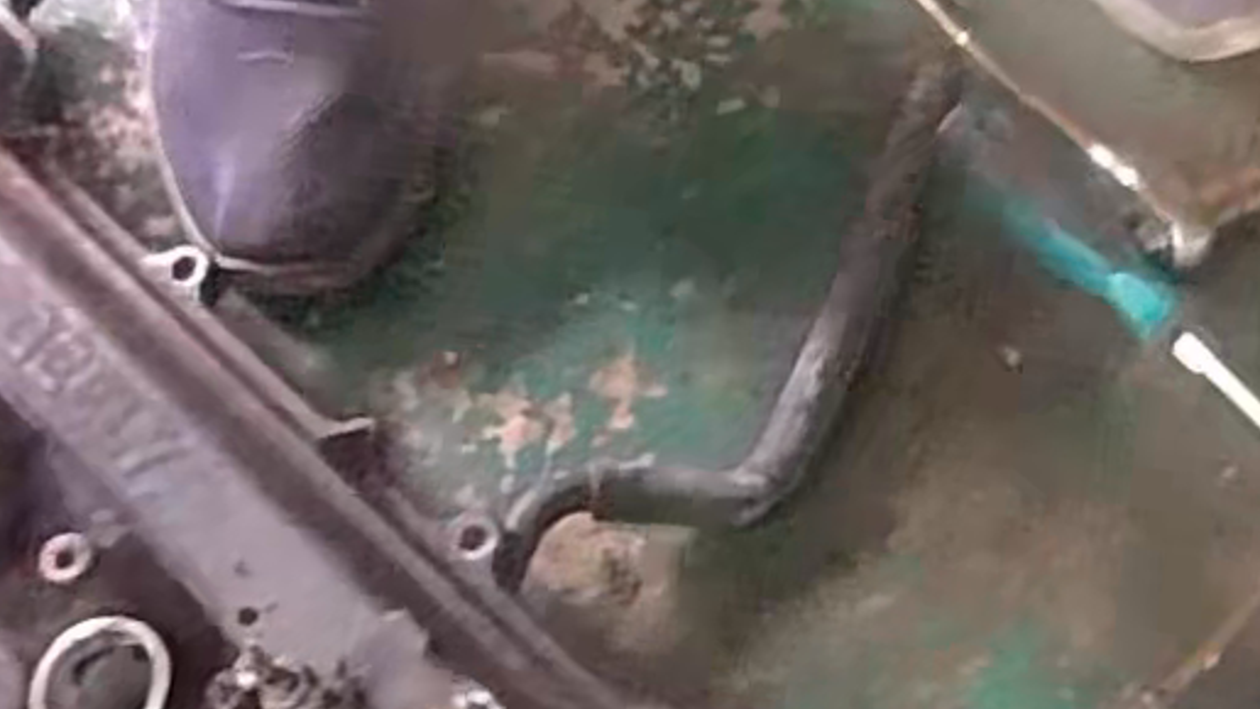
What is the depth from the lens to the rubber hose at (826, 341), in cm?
48.7
